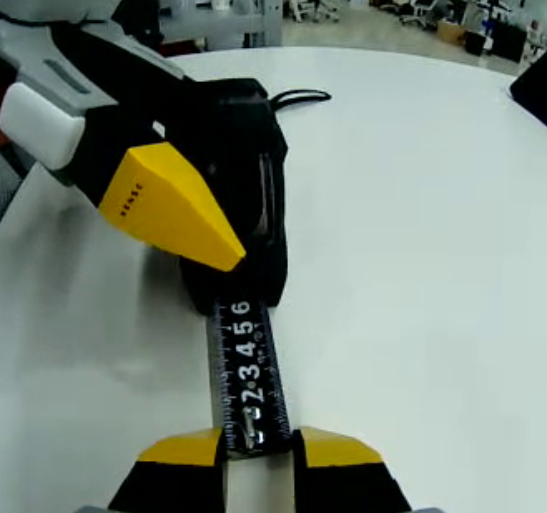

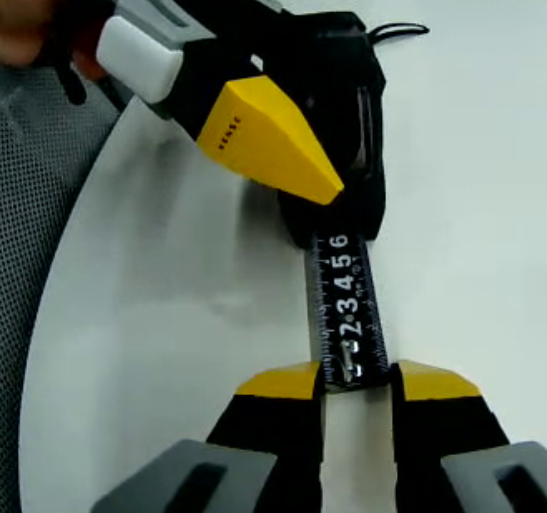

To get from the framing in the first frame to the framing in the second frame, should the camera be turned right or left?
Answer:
Left.
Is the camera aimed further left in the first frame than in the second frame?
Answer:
No.
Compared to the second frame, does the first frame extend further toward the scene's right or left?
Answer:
Right.
